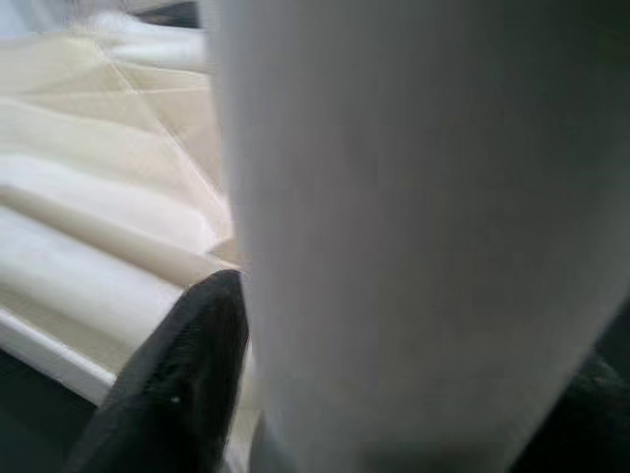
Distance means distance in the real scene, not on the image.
range point (596, 169) to point (96, 428) - 3.1 in
depth at point (596, 169) - 2.1 in
depth to point (185, 388) - 2.5 in
depth to point (174, 341) - 2.6 in
depth at point (191, 291) - 3.1 in
